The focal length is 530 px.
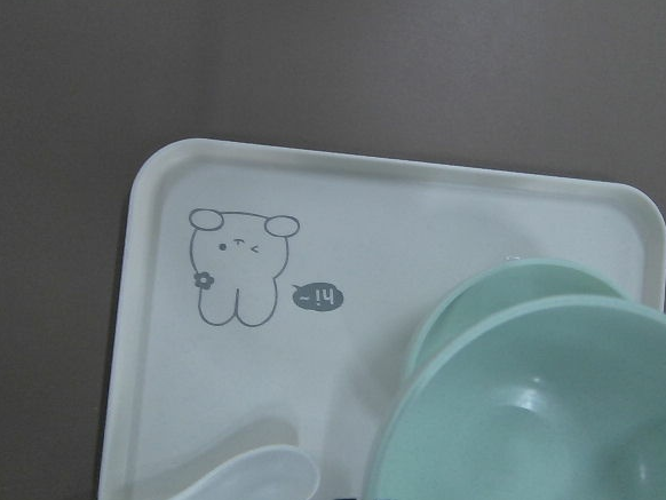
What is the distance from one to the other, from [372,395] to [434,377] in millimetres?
120

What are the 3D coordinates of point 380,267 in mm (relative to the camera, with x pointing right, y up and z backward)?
(27, -10, -302)

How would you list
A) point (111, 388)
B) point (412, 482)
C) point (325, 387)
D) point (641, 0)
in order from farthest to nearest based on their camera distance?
point (641, 0), point (325, 387), point (111, 388), point (412, 482)

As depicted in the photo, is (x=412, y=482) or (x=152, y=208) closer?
(x=412, y=482)

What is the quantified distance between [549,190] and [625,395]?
0.151 meters

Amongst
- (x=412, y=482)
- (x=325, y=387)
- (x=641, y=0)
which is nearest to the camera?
(x=412, y=482)

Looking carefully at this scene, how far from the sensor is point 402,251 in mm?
304

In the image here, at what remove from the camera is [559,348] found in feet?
0.631

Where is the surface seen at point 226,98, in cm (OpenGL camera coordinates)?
(-5.9, 8.3, -29.2)

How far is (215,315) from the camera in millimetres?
288

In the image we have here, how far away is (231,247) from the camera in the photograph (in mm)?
290

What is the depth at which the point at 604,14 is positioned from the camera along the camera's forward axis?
0.327 m

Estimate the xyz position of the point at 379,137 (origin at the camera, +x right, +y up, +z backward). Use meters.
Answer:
(0.027, 0.064, -0.305)

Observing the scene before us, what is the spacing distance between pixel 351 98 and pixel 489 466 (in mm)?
201

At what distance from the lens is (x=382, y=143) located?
305mm

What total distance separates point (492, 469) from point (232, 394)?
14.4 centimetres

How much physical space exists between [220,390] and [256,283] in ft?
0.200

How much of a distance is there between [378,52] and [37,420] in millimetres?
272

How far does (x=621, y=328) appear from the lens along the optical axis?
7.27 inches

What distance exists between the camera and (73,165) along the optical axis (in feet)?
0.917

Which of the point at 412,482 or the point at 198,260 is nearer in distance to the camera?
the point at 412,482

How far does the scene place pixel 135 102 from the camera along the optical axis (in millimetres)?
285

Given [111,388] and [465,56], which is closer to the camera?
[111,388]
